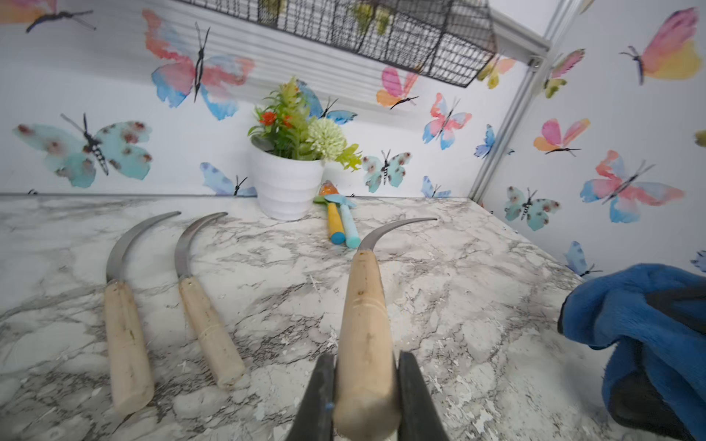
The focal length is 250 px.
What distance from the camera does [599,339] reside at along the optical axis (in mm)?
267

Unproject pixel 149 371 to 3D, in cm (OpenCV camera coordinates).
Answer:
(-16.9, 11.2, 20.1)

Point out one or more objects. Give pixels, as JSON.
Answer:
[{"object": "held sickle", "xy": [362, 305]}]

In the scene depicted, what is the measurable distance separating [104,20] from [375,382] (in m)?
0.51

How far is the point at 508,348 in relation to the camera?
13.13 inches

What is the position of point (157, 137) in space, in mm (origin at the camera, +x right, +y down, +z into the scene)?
(-326, -134, 405)

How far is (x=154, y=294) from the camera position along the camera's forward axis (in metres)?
0.27

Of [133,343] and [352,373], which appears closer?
[352,373]

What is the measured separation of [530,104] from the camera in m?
0.69

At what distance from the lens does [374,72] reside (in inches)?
19.75

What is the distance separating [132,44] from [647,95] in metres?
0.91

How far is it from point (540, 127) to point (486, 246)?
0.37 m

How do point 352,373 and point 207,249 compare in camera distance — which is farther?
point 207,249

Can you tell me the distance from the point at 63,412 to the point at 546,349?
0.51m

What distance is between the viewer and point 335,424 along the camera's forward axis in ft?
0.23

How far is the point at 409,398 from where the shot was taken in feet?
0.24

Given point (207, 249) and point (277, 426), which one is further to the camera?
point (207, 249)

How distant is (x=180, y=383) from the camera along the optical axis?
0.21 m
